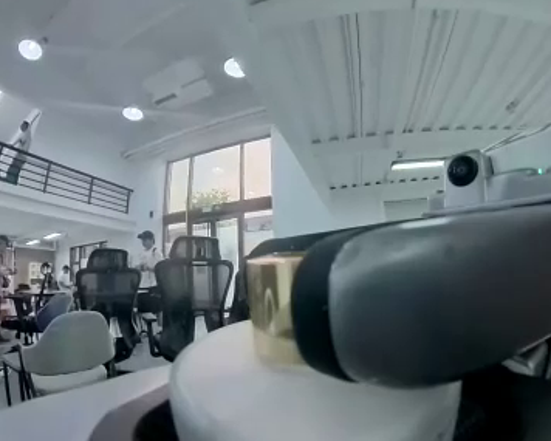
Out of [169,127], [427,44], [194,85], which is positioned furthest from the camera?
[169,127]

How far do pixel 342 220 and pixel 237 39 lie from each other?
12.037 ft

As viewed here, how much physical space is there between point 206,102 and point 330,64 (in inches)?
171.35

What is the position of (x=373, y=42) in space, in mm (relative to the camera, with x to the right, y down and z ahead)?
(670, -1352, 1443)

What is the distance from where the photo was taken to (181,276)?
1.413 m

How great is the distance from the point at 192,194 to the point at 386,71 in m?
5.289

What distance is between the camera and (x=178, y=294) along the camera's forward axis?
140.7 centimetres

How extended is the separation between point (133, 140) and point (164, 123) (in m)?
1.075

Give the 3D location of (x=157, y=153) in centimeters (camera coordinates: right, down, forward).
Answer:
(-324.2, -183.7, 619.8)

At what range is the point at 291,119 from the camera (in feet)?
7.409

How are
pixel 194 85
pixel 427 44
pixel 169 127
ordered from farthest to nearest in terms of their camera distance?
pixel 169 127, pixel 194 85, pixel 427 44

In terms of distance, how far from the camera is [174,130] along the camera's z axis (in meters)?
5.578

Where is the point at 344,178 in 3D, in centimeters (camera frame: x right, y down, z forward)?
(121.9, -77.2, 407.5)

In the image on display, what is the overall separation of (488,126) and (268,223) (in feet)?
14.315

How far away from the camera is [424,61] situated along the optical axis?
150.2 cm

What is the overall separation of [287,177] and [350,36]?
3535 millimetres

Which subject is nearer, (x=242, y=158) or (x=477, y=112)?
(x=477, y=112)

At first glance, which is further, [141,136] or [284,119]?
[141,136]

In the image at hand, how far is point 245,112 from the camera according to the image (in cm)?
503.9

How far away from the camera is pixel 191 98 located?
16.322 ft

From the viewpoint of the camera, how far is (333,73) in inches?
70.96

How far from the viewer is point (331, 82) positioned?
1.912 metres
